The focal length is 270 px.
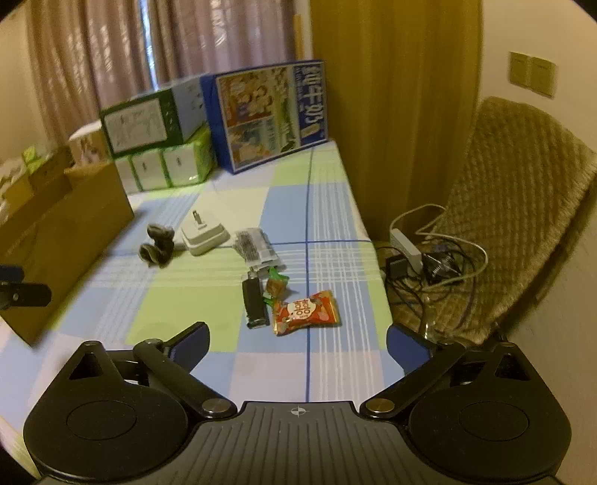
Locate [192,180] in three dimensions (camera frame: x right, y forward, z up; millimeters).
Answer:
(-231, 563, 170)

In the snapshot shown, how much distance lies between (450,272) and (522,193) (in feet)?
1.084

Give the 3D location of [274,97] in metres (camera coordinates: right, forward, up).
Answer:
(-0.052, 0.535, 0.349)

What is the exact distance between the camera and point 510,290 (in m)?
0.496

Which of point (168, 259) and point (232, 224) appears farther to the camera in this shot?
point (232, 224)

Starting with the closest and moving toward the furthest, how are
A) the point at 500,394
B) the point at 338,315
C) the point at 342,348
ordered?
the point at 500,394
the point at 342,348
the point at 338,315

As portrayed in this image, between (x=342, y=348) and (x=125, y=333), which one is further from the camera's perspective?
(x=125, y=333)

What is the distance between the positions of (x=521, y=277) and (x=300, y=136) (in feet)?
2.006

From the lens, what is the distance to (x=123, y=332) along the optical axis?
29.5 centimetres

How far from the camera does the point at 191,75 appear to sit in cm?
121.7

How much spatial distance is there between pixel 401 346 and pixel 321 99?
65.6cm

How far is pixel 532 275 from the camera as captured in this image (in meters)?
0.429

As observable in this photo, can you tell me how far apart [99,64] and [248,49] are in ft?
3.101

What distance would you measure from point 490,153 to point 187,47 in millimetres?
1501

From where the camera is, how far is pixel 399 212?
2.978 ft

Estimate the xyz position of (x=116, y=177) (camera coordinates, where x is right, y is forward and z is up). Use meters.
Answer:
(-0.343, 0.430, 0.151)

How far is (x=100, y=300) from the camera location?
1.112 ft

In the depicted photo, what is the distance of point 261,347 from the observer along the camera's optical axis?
0.916 ft

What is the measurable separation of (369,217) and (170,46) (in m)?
1.387

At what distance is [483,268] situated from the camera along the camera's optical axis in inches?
23.73

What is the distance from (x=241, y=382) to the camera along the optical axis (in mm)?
248

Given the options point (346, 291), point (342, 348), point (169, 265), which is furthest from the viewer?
point (169, 265)

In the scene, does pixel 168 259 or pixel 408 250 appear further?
pixel 408 250
